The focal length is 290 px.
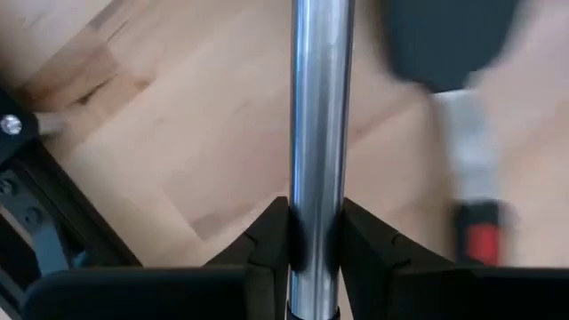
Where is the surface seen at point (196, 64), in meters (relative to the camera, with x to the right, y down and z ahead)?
(-0.050, -0.055, 0.160)

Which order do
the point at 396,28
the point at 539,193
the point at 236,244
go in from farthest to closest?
the point at 539,193 > the point at 396,28 > the point at 236,244

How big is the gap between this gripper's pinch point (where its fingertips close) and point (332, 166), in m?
0.027

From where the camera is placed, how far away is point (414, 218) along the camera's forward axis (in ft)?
0.556

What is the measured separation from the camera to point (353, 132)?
162 millimetres

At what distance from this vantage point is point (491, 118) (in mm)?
155

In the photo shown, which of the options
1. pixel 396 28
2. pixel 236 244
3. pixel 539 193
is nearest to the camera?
pixel 236 244

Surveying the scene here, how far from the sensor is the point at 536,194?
0.531 ft

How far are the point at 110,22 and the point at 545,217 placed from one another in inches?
10.64

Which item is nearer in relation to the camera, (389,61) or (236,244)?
(236,244)

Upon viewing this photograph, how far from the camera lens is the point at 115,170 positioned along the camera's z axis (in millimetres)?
175

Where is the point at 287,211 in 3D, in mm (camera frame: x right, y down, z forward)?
(0, 15, 92)

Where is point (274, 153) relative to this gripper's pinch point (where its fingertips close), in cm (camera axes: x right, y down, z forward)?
(-1.7, -2.5, 5.7)

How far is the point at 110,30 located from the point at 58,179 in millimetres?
91

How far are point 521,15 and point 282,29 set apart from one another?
0.122 metres

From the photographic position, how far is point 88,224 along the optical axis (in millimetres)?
167

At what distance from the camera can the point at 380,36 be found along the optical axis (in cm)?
15.0

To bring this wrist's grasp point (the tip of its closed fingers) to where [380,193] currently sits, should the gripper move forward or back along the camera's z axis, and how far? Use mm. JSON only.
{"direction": "forward", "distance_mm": 58}

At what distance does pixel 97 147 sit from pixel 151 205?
0.048 metres

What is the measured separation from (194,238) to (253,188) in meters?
0.051

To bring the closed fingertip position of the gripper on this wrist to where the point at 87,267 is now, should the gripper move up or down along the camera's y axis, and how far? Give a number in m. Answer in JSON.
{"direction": "down", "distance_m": 0.040}

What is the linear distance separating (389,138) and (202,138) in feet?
0.352

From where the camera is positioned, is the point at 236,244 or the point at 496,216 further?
the point at 496,216

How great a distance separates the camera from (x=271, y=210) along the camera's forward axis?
9.2 centimetres

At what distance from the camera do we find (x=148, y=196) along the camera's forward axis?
177 millimetres

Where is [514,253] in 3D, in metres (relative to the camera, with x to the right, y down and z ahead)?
(0.136, 0.054, 0.170)
